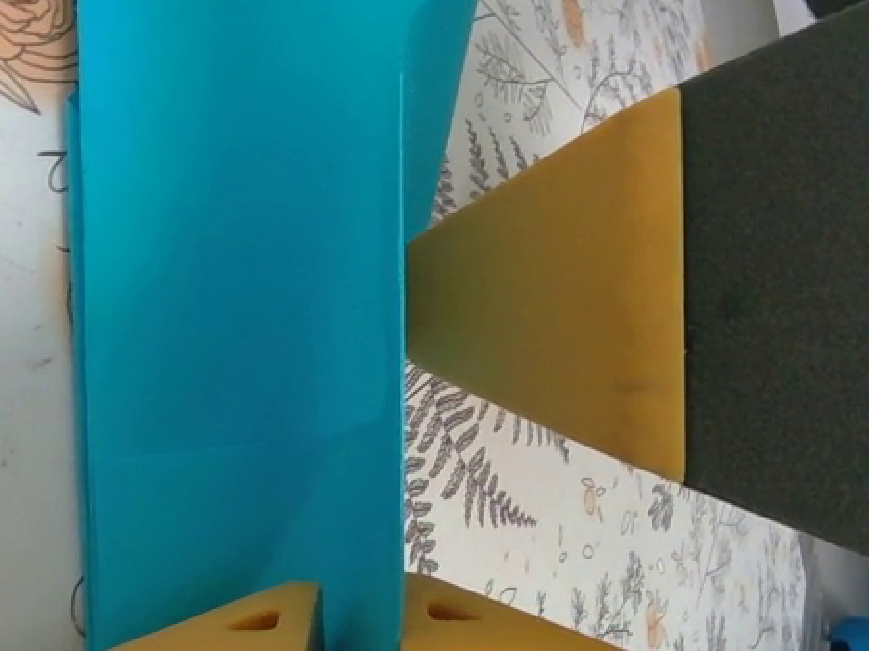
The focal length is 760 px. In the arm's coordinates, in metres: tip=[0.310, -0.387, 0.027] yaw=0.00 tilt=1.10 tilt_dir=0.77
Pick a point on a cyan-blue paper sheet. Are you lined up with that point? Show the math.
Cyan-blue paper sheet: pixel (275, 33)
Going straight down, the gripper lands at: (353, 614)
Error right in the image ~ -0.006 m
Error up in the image ~ 0.081 m
Image right, in the arm's axes = (cos(yaw), sin(yaw)) = (cos(0.00), sin(0.00)) = (1.000, 0.000)
Image up, in the arm's axes = (-sin(yaw), cos(yaw)) = (0.000, 1.000)
Move = error right * image right + error up * image up = -0.006 * (1.000, 0.000) + 0.081 * (0.000, 1.000) = (-0.006, 0.081) m
Target = tip + move = (0.310, -0.387) + (-0.006, 0.081) = (0.304, -0.306) m
Distance to move = sqrt((-0.006)**2 + 0.081**2) = 0.081 m
Lined up (within 0.02 m)? 0.081 >= 0.02, so no
